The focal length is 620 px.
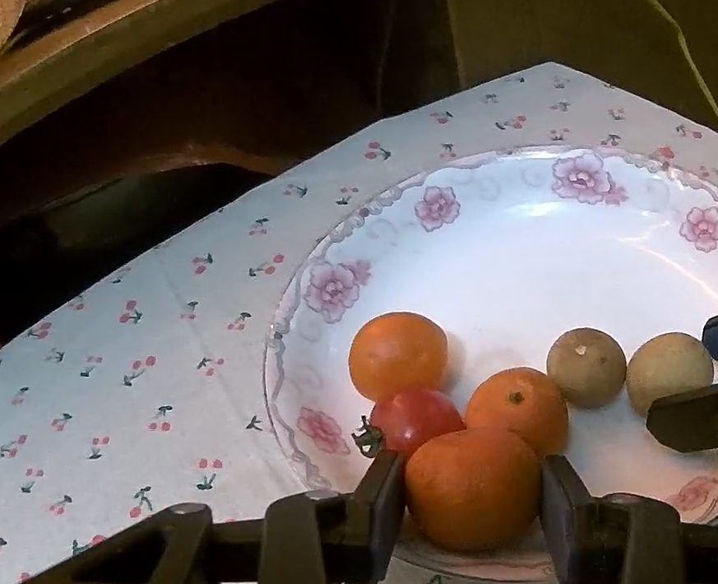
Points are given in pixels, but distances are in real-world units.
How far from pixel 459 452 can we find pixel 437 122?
0.794ft

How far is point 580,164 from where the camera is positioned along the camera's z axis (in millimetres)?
236

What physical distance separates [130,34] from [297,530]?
0.253 meters

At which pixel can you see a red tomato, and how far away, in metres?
[414,417], 0.169 metres

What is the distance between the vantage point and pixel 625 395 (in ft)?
0.593

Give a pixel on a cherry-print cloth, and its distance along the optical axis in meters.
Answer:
(98,380), 0.269 meters

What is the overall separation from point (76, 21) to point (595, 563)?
36.0 centimetres

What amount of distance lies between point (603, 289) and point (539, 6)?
0.232m

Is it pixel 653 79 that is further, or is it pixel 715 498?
pixel 653 79

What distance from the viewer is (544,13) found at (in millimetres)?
356

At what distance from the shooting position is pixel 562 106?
0.328 meters

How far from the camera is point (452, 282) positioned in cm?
23.7

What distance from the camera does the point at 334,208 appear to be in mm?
309

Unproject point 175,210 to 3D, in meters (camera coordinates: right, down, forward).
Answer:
(-0.121, -0.053, 0.386)

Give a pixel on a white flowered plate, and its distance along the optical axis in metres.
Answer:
(534, 248), 0.237 metres

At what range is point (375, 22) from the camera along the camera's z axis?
1.312ft

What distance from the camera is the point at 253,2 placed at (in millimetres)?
285

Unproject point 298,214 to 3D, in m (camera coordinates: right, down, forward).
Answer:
(-0.032, -0.040, 0.313)

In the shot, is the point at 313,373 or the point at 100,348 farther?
the point at 100,348
